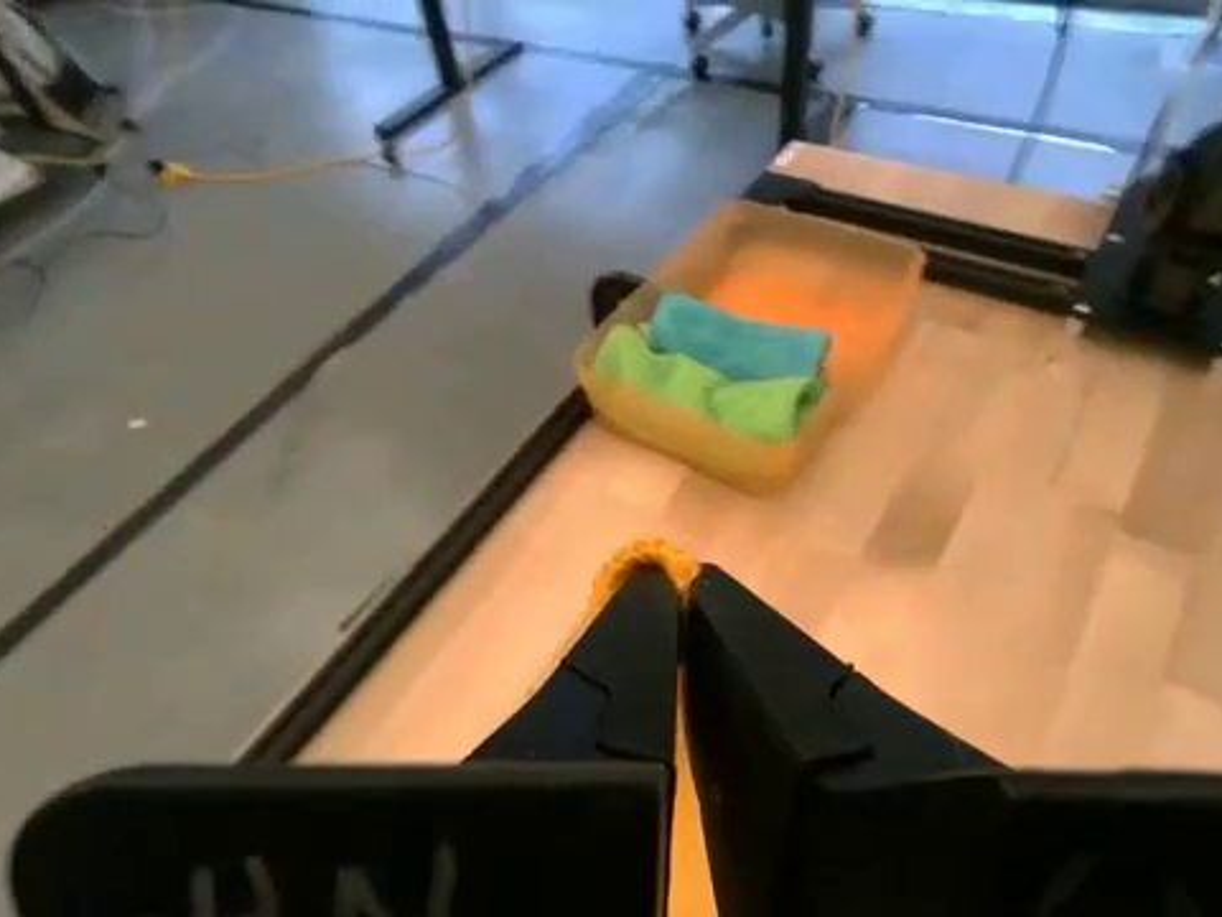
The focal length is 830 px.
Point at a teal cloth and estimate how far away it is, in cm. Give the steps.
Location: (744, 347)
Edges: (653, 323), (821, 366)
Size in pixels = √((821 - 653)² + (366 - 323)²) = 173 px
Real size ≈ 13.9 cm
Depth = focal length × real size / size in pixels = 830 × 13.9 / 173 = 66.7 cm
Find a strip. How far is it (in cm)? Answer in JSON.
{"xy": [622, 105], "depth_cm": 274.7}
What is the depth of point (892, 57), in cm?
270.8
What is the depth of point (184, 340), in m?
2.16
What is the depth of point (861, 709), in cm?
6.6
